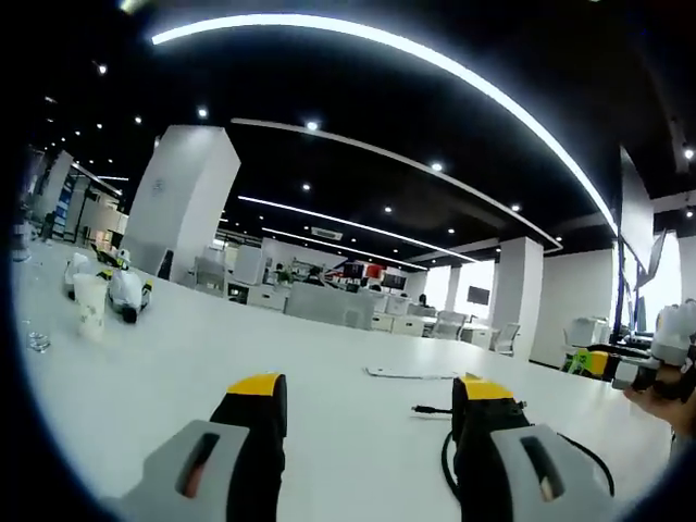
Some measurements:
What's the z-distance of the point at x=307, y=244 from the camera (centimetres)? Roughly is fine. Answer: I'd say 545 cm.
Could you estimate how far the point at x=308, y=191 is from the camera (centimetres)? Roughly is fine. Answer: Estimated at 456 cm.
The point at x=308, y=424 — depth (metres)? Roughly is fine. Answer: The camera is 0.22 m from the point at x=308, y=424.
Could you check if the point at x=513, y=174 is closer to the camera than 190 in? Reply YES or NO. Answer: YES
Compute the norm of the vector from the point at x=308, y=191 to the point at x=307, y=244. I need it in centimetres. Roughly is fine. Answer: Roughly 137 cm.
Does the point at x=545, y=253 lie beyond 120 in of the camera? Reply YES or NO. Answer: YES
